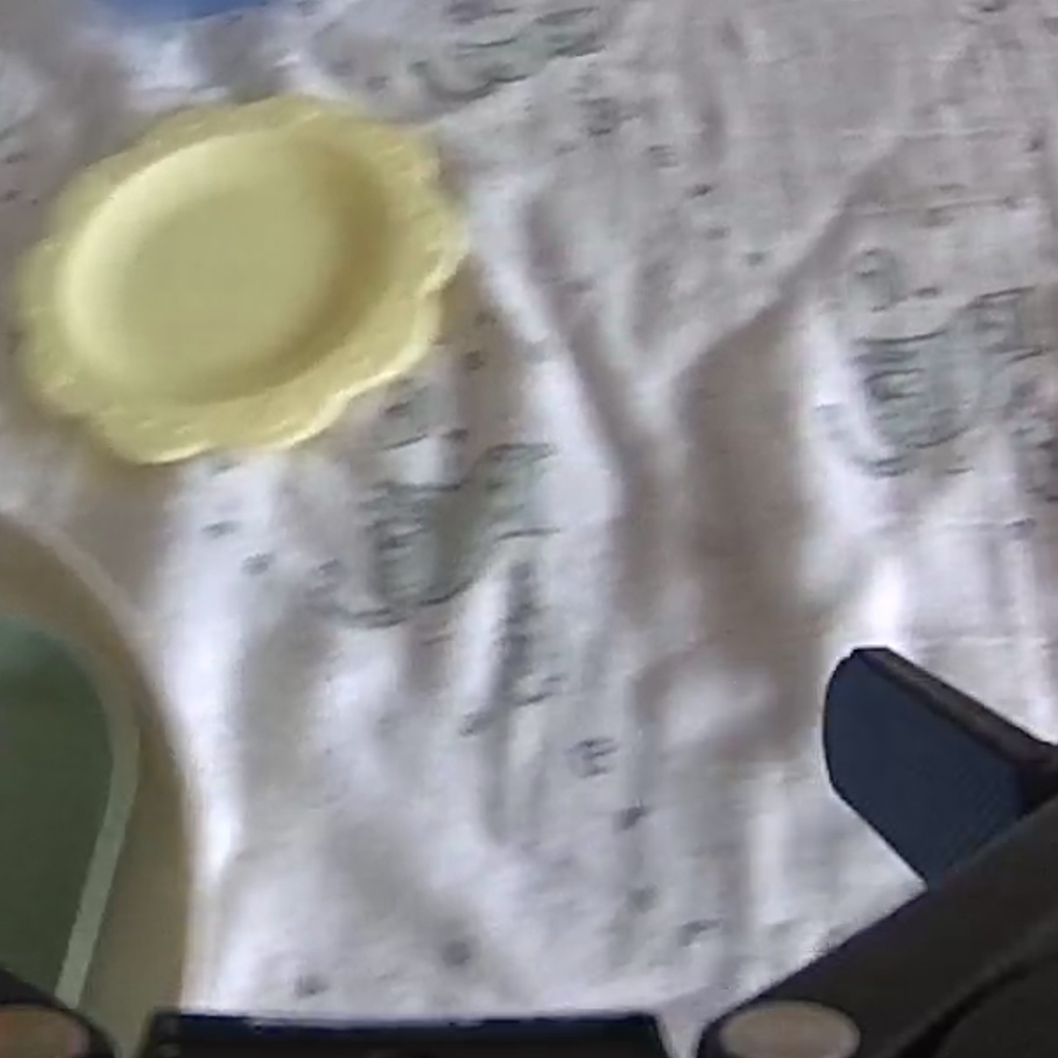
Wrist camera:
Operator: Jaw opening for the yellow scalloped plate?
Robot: 3.9 inches.
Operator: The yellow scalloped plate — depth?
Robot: 11.3 inches.
